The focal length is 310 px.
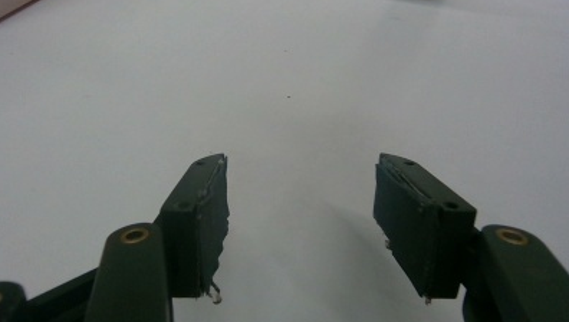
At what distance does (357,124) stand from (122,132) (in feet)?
0.395

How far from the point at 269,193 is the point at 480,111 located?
0.359ft

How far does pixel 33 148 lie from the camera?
0.159m

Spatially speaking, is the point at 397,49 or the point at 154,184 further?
the point at 397,49

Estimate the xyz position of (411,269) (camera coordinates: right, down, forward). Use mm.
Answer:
(31, 27, 78)

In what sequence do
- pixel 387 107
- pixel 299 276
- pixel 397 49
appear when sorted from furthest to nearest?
1. pixel 397 49
2. pixel 387 107
3. pixel 299 276

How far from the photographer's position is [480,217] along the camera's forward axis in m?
0.123

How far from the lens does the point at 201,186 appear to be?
7.8 centimetres

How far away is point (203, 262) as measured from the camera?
7.2cm

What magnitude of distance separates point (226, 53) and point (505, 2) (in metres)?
0.181

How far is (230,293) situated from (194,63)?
0.136 meters

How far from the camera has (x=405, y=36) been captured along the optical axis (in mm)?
189

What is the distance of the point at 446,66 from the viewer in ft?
0.564

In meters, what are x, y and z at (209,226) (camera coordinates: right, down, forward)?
(-0.019, 0.016, 0.077)

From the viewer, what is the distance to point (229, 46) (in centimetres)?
19.5

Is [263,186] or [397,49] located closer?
[263,186]

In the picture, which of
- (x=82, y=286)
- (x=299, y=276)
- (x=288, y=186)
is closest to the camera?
(x=82, y=286)

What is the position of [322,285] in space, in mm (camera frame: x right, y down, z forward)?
(14, 44, 112)

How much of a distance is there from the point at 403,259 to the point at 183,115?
12.8 cm

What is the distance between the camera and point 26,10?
0.796 feet

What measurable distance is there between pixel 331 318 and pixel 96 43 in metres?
0.222

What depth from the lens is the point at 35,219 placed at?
0.135m

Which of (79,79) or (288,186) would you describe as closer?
(288,186)
